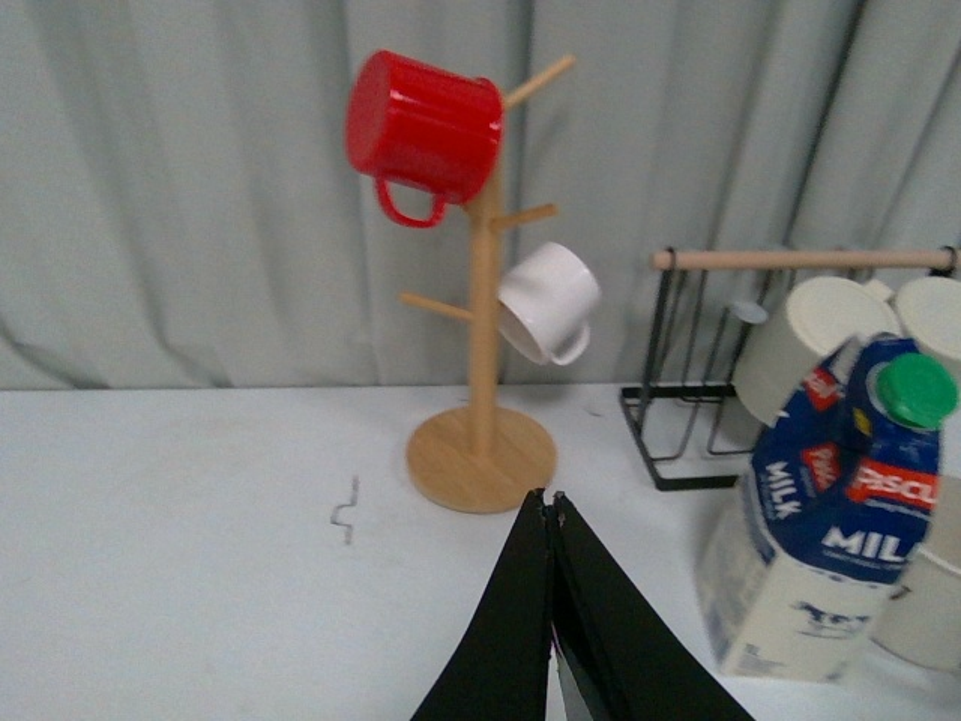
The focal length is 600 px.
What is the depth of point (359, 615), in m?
0.386
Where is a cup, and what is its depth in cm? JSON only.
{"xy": [425, 126], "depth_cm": 31.7}
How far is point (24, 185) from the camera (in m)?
0.440
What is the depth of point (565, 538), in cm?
8.4
